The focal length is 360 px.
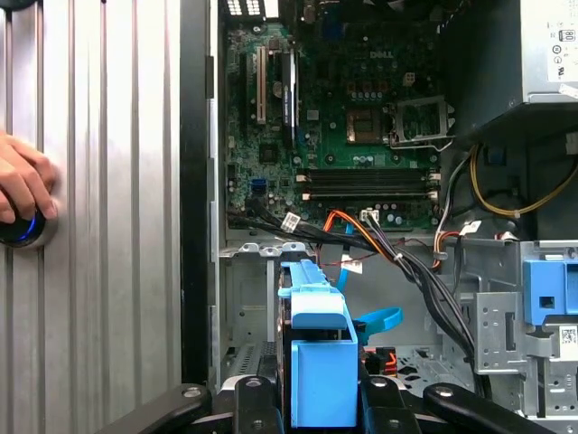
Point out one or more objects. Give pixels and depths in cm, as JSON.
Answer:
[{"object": "case wall", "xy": [194, 181], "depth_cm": 26.1}, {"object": "slatted table", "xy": [109, 272], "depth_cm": 43.8}]

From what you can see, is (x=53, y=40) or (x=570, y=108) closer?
(x=570, y=108)

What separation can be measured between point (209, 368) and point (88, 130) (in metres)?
0.34

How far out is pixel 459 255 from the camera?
13.56 inches

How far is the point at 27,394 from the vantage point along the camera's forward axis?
43.7 centimetres

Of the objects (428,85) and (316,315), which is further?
(428,85)

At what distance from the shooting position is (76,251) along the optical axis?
439 millimetres

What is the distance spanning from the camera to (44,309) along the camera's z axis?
439 mm

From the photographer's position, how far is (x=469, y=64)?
35.4 cm

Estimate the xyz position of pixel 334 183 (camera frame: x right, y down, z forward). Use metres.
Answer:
(0.054, -0.042, 0.407)

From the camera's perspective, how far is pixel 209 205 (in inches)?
10.43

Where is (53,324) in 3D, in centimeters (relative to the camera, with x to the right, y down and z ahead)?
(-28.8, 12.7, 43.8)

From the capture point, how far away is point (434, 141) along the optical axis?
39.4 centimetres

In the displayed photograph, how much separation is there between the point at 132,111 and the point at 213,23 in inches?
8.74

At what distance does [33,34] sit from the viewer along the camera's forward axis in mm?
448

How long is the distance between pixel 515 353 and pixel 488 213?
0.19 m

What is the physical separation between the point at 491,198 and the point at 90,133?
493 millimetres

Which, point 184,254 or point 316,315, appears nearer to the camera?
point 316,315
